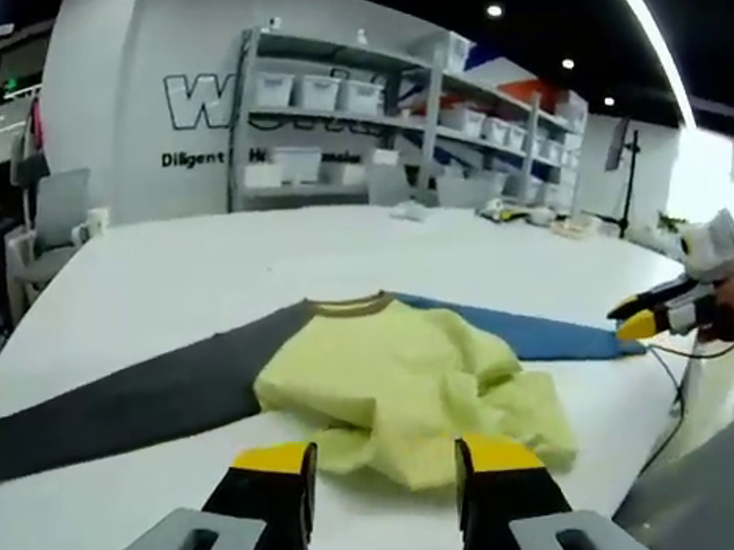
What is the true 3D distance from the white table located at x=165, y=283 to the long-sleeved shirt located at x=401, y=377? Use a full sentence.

The white table located at x=165, y=283 and the long-sleeved shirt located at x=401, y=377 sit about 17.1 in from each other.

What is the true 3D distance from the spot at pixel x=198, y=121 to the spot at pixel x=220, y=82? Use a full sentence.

The spot at pixel x=198, y=121 and the spot at pixel x=220, y=82 sit about 14.4 in from each other.

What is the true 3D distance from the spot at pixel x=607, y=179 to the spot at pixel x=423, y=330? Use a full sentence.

The spot at pixel x=607, y=179 and the spot at pixel x=423, y=330 sit about 213.5 in from each other.

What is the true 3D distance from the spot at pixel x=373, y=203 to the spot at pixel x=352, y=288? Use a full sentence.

The spot at pixel x=373, y=203 and the spot at pixel x=352, y=288 sit about 74.0 in from each other.

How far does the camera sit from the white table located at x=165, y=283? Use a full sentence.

The photo places the white table located at x=165, y=283 at a depth of 19.9 in.

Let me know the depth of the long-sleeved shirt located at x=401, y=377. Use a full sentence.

The scene depth at the long-sleeved shirt located at x=401, y=377 is 13.0 in.

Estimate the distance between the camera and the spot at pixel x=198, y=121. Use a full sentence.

The camera sees the spot at pixel x=198, y=121 at a depth of 87.6 in.

